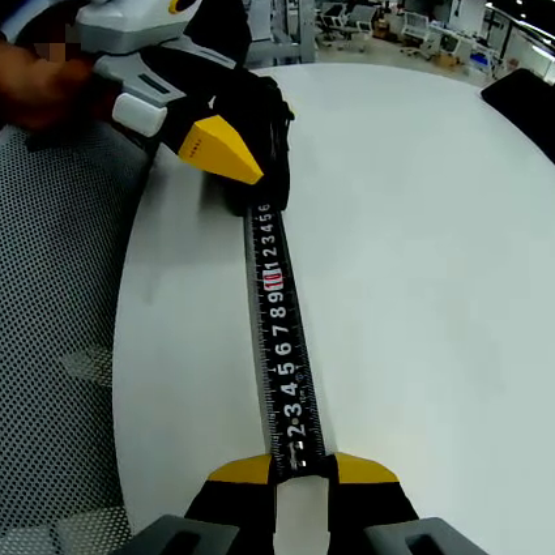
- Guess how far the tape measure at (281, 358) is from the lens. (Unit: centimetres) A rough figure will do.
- Approximately 12 centimetres
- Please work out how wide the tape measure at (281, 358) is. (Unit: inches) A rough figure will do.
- Approximately 1 inch
